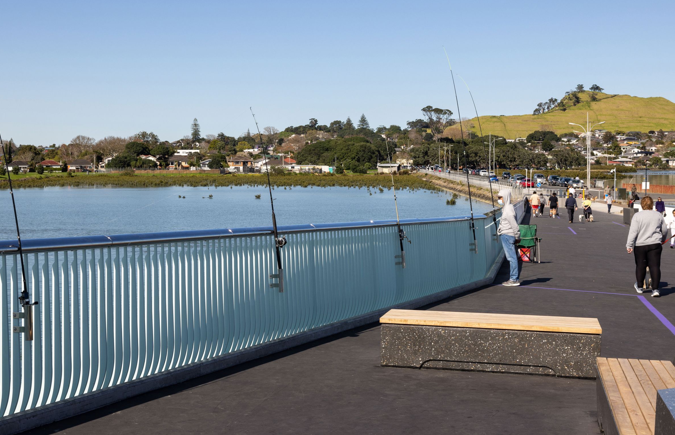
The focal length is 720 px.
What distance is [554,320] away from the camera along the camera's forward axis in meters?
7.10

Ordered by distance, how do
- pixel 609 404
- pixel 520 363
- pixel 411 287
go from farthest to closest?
1. pixel 411 287
2. pixel 520 363
3. pixel 609 404

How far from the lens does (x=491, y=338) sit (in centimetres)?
707

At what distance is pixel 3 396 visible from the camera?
5098 mm

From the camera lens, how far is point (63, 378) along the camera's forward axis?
5.57 metres

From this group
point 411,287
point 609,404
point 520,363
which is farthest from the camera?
point 411,287

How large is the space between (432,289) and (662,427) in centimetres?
904

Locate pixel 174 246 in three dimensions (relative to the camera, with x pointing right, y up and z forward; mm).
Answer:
(-1502, -266, 6666)

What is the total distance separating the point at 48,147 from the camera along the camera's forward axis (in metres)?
15.9

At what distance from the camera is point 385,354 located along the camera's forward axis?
24.0ft

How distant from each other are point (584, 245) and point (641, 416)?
21212 millimetres

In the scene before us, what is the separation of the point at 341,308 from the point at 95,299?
386 cm

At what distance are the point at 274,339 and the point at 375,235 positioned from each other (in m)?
2.45

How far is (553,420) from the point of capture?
221 inches

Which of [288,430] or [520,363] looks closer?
[288,430]

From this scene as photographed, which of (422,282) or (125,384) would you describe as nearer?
(125,384)

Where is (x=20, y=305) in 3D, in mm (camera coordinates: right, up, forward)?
(-2302, -637, 5240)

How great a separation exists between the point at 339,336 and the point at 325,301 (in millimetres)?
461

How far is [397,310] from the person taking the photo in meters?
7.67

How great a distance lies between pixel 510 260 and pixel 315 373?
751cm

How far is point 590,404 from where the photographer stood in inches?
238

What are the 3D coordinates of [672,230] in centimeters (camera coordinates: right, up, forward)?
(1261, -47, 2748)

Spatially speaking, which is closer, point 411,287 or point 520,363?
point 520,363
